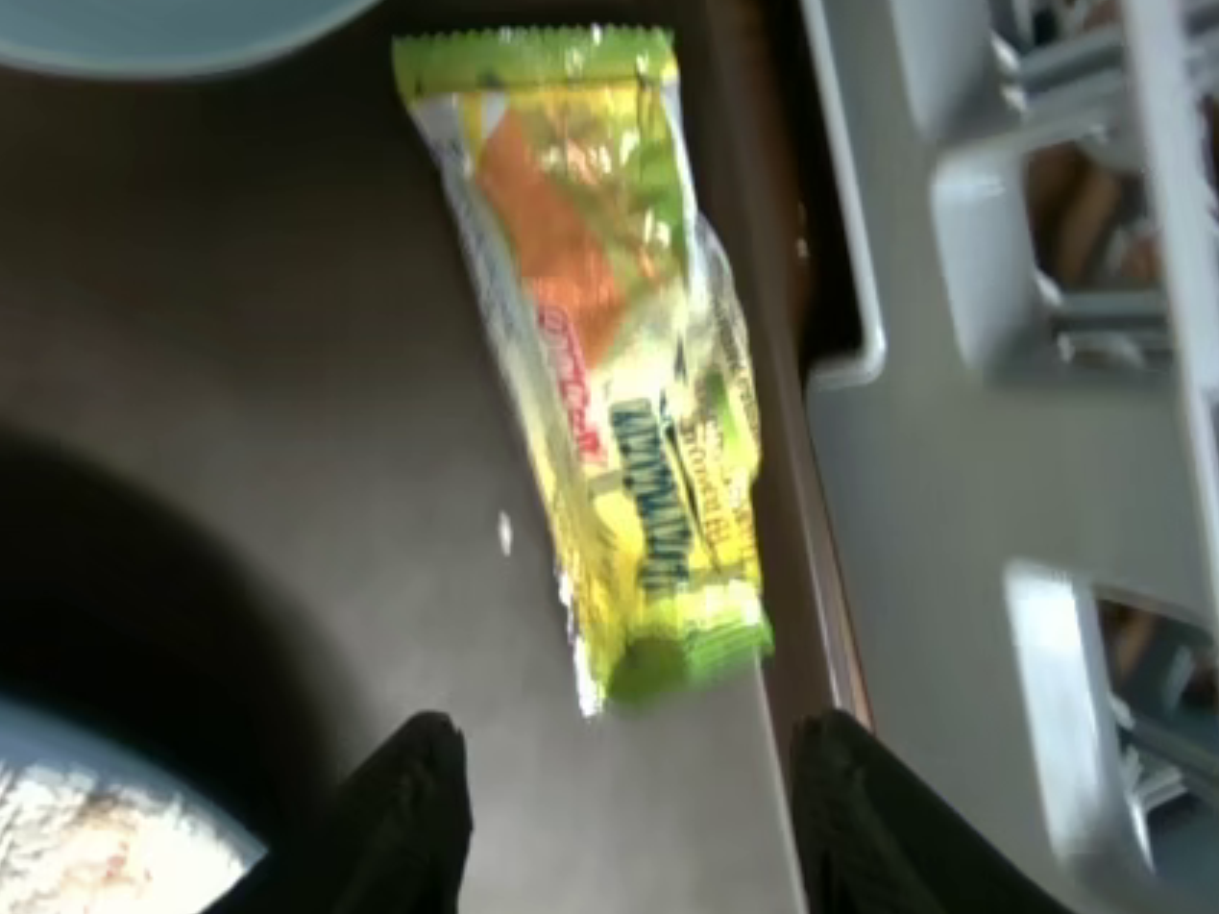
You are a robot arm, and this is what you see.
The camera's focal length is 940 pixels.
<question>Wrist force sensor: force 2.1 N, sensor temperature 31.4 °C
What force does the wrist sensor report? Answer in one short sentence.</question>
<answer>The wrist sensor reports a force of 2.1 N.</answer>
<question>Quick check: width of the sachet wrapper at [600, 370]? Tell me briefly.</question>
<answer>Close to 5.0 cm.</answer>
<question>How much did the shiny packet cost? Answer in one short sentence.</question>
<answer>I can't tell the packet's price from the photo.</answer>
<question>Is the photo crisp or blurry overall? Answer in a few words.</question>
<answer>Rather blurry overall</answer>
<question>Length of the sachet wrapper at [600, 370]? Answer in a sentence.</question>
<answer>That's around 13.6 cm.</answer>
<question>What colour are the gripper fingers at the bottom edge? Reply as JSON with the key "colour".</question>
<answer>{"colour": "black"}</answer>
